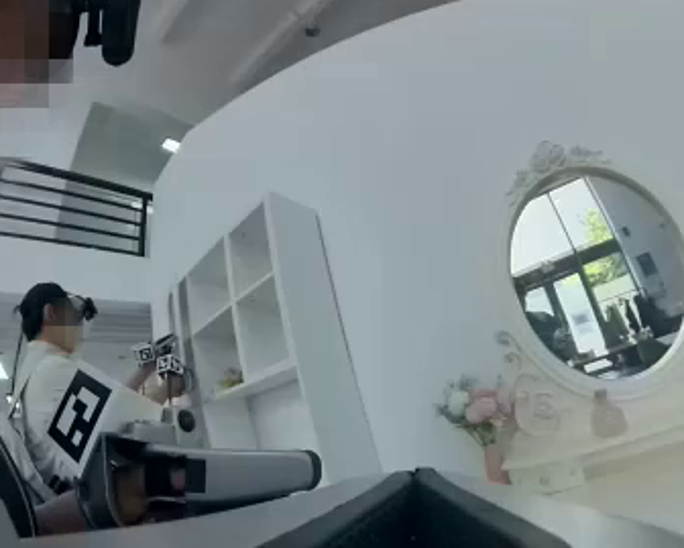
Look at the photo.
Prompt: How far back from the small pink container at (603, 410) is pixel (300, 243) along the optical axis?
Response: 0.68 m

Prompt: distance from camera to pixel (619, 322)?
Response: 0.57 m

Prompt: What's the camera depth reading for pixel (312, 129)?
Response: 1.53 m

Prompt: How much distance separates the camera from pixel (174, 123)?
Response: 3.97 m

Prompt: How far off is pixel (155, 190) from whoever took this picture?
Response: 3.21 m

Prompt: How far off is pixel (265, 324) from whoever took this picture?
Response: 1.21 m

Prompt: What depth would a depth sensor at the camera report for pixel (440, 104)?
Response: 1.05 m

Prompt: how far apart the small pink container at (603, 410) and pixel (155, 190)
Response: 3.96 m

